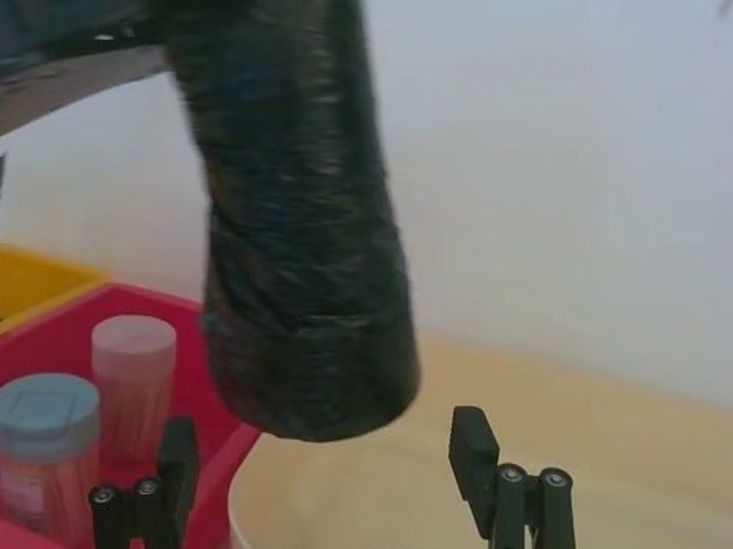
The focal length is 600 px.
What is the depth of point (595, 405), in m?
0.386
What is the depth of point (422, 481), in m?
0.397
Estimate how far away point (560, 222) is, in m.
0.365
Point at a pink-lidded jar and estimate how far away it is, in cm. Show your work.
Position in the image: (134, 347)
Endpoints: (133, 315), (133, 461)
Span in pixels = 461 - 315 = 146 px
Physical span ≈ 9.1 cm
Distance = focal length · physical span / span in pixels = 600 · 9.1 / 146 = 37.4 cm
